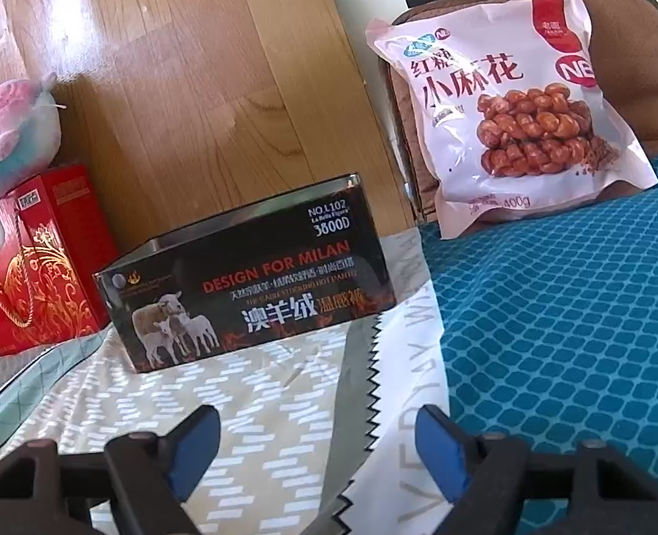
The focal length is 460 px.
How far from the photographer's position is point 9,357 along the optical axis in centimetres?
47.9

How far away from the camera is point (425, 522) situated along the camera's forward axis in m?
0.137

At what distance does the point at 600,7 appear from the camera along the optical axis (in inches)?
15.63

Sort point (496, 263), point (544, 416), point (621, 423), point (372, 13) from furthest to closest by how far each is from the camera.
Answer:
point (372, 13)
point (496, 263)
point (544, 416)
point (621, 423)

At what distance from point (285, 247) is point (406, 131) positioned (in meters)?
0.259

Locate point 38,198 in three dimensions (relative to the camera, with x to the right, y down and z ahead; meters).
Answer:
(-0.323, -0.084, 0.441)

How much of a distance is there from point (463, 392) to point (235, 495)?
10.7 centimetres

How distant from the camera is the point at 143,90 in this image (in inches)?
19.26

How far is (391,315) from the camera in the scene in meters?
0.291

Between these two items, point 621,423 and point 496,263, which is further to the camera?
point 496,263

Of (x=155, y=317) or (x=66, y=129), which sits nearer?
(x=155, y=317)

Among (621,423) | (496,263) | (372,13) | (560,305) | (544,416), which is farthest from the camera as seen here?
(372,13)

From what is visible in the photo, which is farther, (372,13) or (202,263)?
(372,13)

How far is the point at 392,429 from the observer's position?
178 millimetres

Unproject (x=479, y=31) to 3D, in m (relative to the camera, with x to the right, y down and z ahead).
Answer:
(0.142, -0.226, 0.383)

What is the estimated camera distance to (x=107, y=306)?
0.311m

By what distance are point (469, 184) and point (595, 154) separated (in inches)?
4.62

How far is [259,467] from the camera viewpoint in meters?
0.188

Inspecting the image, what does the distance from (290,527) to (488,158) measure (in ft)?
1.069

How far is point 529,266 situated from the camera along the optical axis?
0.282m

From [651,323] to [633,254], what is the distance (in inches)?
3.14

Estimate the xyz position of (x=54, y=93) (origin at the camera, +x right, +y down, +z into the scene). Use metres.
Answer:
(-0.360, -0.238, 0.506)
